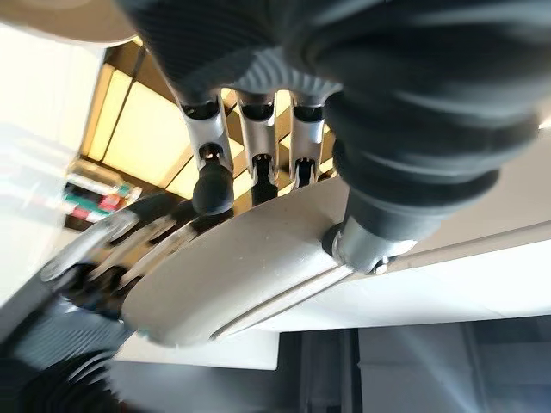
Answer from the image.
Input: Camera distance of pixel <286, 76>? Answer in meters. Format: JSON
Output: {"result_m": 0.081}
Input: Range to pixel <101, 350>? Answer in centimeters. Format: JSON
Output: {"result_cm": 20.4}
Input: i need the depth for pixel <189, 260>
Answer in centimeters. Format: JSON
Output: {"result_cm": 12.8}
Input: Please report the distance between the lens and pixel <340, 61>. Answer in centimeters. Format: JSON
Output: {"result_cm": 5.5}
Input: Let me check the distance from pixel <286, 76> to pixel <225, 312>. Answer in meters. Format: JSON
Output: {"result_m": 0.105}
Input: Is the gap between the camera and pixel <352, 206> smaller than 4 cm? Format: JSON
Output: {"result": false}
